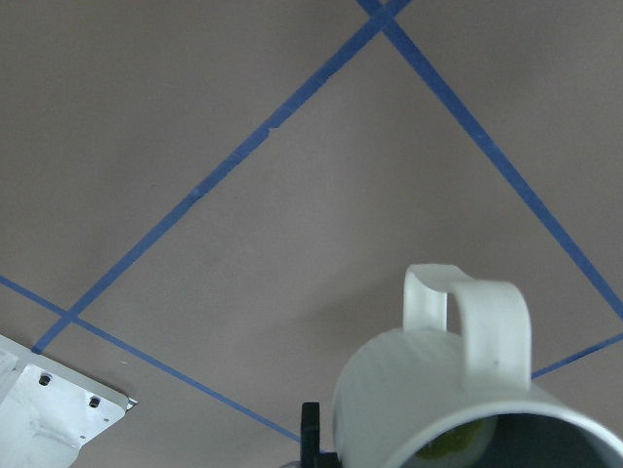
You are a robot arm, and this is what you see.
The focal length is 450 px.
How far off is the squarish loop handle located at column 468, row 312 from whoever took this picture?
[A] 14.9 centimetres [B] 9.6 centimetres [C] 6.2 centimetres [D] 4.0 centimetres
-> A
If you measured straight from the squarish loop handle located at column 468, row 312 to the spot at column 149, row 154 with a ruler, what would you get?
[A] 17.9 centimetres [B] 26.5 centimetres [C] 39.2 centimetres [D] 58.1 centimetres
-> B
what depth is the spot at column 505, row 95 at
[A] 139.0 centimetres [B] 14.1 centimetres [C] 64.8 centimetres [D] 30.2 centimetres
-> D
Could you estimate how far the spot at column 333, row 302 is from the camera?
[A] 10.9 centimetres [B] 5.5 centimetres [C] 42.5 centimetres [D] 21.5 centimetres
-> C
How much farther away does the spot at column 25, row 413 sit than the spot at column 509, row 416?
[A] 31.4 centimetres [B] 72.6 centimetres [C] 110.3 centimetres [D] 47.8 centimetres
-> A
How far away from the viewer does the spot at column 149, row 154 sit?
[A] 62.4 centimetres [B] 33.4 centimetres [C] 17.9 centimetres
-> B
